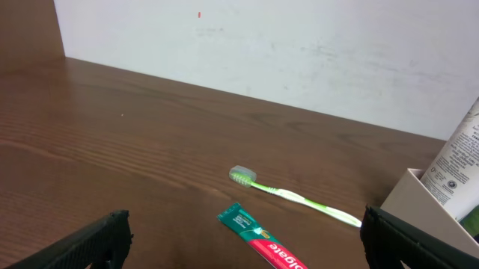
Q: Scanning the picture right to left like Arabic text, which would you reach first, the toothpaste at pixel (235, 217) or the white tube?
A: the white tube
Q: If I drag the white tube straight toward the toothpaste, which way does it move in the image, left or right?
A: left
